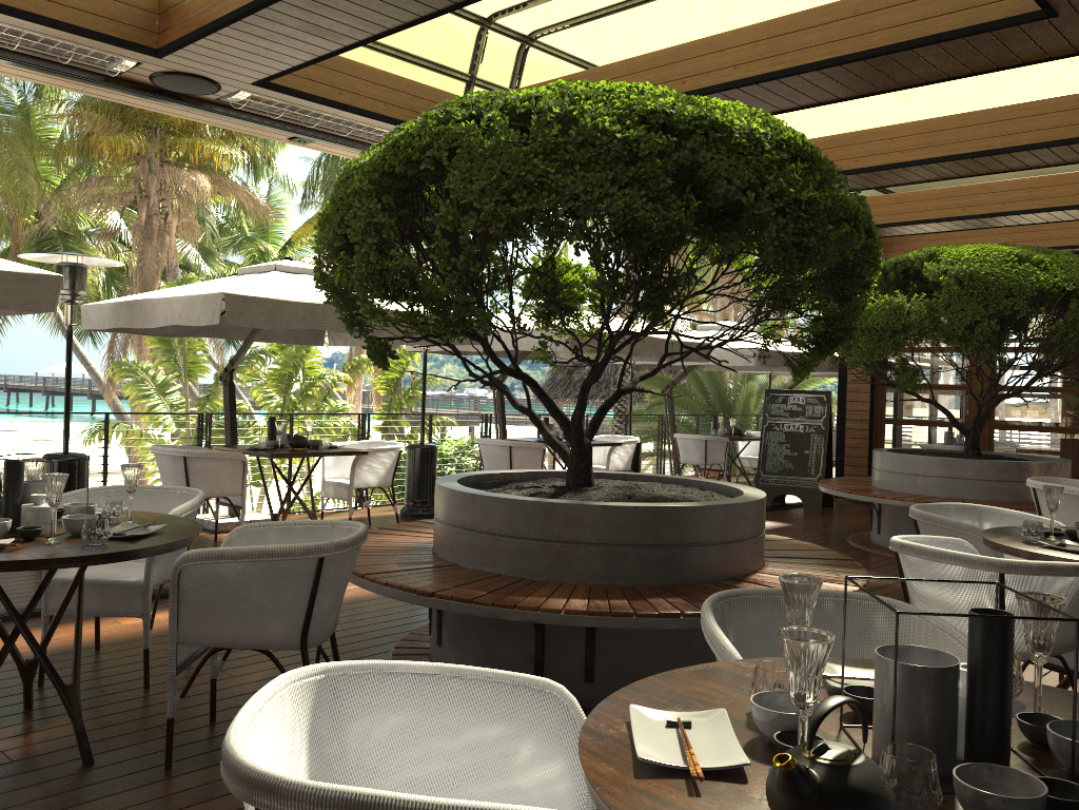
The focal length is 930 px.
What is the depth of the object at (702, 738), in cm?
148.6
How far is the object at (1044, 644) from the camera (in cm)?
167.1
